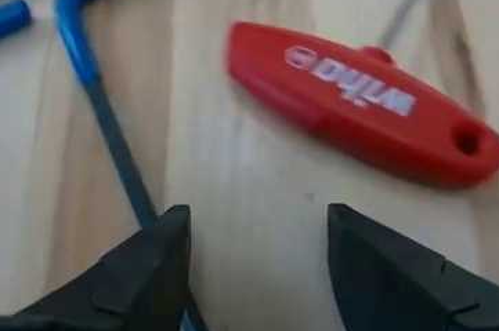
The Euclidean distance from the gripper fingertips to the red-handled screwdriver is 3.8 centimetres.
